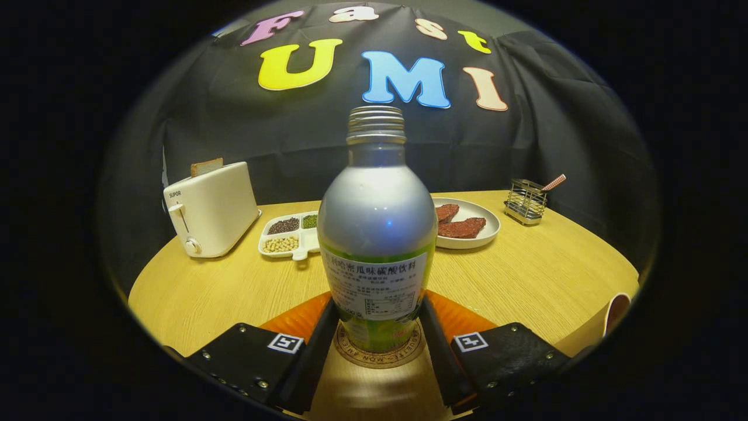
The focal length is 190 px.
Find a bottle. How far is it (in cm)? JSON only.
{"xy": [377, 211], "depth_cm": 7.6}
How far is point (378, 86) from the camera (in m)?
0.508
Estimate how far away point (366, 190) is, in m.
0.079
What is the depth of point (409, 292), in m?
0.094
